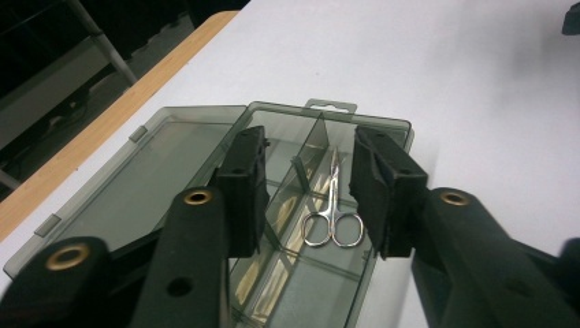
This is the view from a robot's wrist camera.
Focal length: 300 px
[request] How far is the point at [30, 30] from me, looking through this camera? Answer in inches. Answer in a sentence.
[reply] The camera is 51.4 in from the point at [30, 30].
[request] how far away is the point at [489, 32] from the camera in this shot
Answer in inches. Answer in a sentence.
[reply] The camera is 12.1 in from the point at [489, 32].
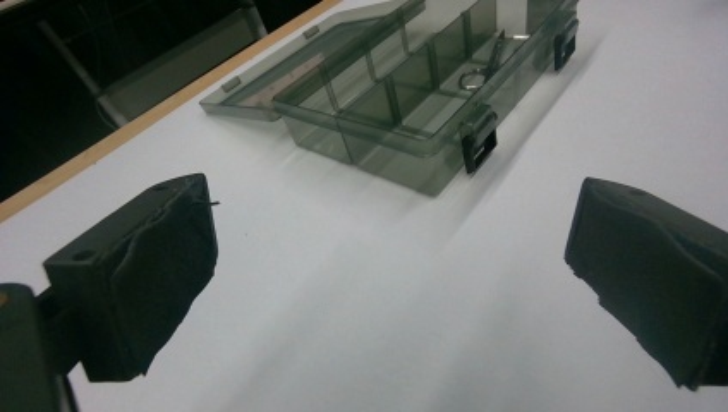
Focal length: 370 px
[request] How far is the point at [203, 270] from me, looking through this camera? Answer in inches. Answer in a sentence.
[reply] The camera is 3.3 in from the point at [203, 270].
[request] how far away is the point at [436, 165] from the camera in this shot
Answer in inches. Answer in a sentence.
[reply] The camera is 7.7 in from the point at [436, 165].
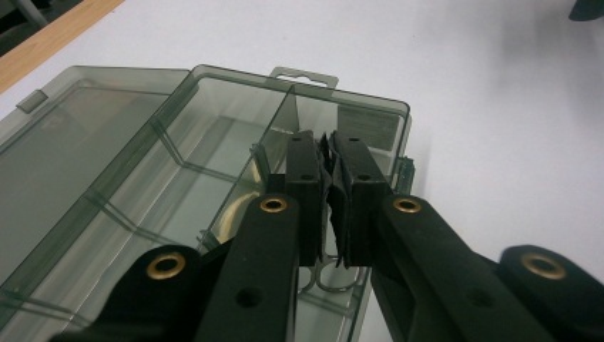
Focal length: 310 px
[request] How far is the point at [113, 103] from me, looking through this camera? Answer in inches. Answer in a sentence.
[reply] The camera is 9.0 in from the point at [113, 103].
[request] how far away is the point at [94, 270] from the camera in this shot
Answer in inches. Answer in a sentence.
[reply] The camera is 6.1 in from the point at [94, 270].
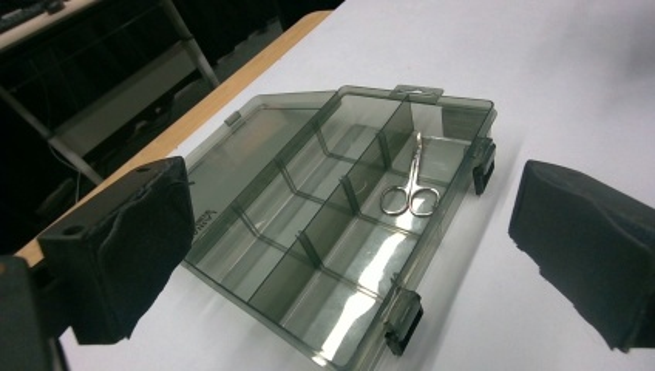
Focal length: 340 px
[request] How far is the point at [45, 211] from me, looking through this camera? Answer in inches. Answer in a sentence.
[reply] The camera is 54.8 in from the point at [45, 211].
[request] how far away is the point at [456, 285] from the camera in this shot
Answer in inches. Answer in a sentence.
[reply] The camera is 7.6 in from the point at [456, 285].
